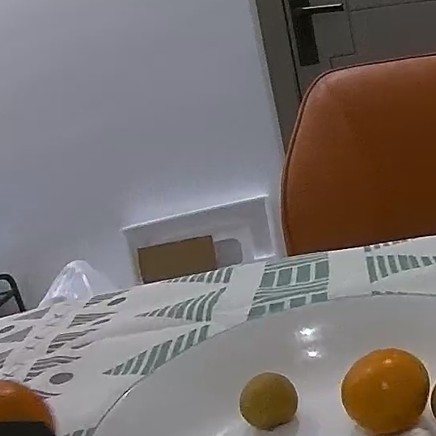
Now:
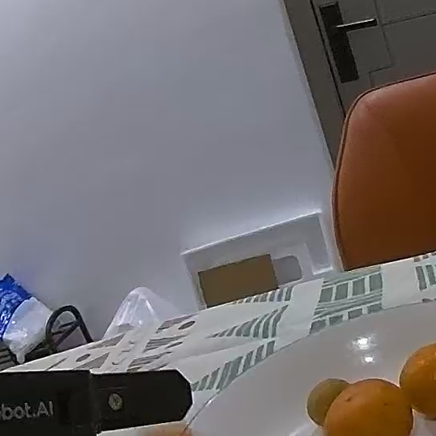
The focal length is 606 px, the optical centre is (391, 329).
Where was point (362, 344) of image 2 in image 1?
[306, 335]
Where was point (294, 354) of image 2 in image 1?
[229, 342]
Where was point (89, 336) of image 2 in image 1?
[22, 305]
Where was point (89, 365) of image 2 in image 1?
[12, 338]
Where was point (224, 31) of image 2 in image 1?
[187, 4]
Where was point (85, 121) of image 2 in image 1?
[38, 85]
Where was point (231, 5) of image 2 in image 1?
out of view
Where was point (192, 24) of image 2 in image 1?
out of view
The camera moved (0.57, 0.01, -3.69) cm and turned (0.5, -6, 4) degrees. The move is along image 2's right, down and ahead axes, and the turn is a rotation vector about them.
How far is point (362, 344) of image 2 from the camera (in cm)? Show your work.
In image 1: (306, 335)
Lens distortion: small
With the camera's turn undone = (306, 335) rotated by (-0.5, 6, -4) degrees = (371, 344)
Parallax in x = 371 − 362 = 9 px, too small to triangulate
Depth ≈ 35.5 cm
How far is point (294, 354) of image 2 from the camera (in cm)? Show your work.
In image 1: (229, 342)
Lens distortion: too large to triangulate
Depth ≈ 35.5 cm
